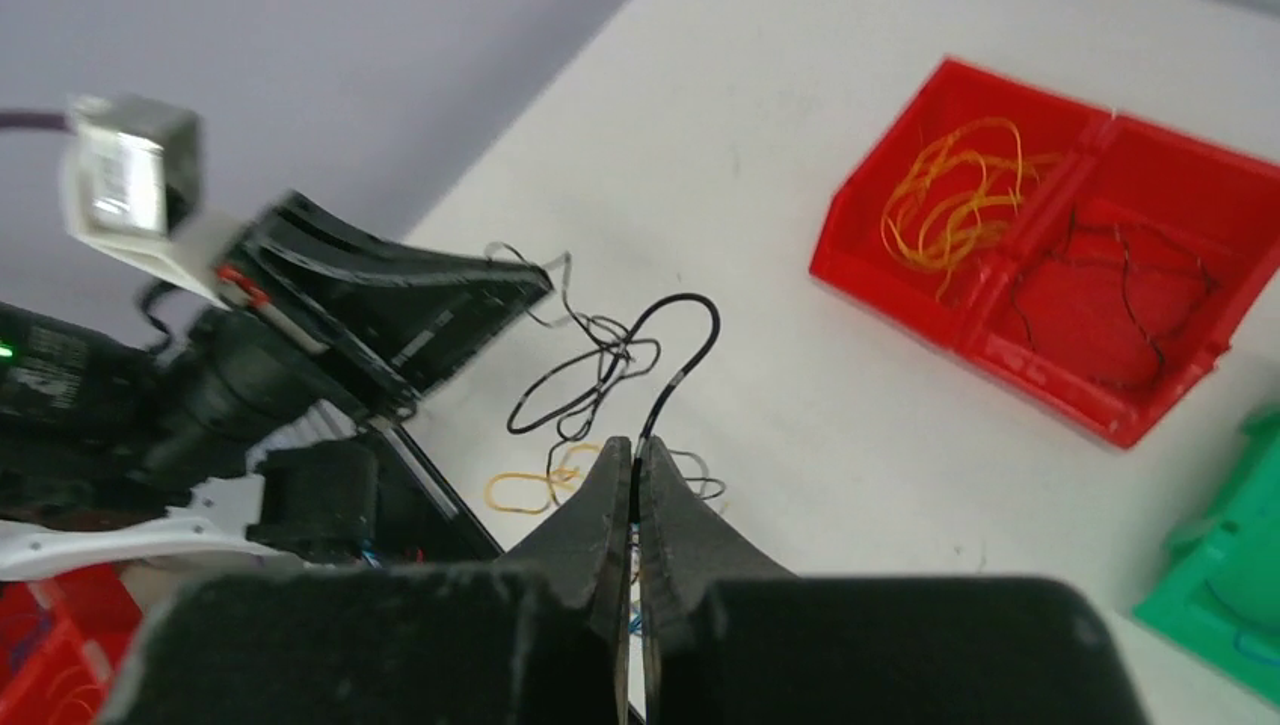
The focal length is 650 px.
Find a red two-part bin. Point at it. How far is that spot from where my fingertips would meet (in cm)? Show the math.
Where the fingertips would meet: pixel (635, 446), depth ≈ 14.9 cm
Red two-part bin: pixel (1090, 308), depth ≈ 45.4 cm
Forward = object depth − fingertip depth = 45.4 − 14.9 = 30.5 cm
Right of the fingertips ≈ 31.7 cm
Down from the fingertips ≈ -6.0 cm
Distance = √(forward² + right² + down²) = √(30.5² + 31.7² + (-6.0)²) = 44.4 cm
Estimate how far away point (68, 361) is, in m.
0.251
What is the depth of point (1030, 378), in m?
0.424
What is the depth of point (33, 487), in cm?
26.8
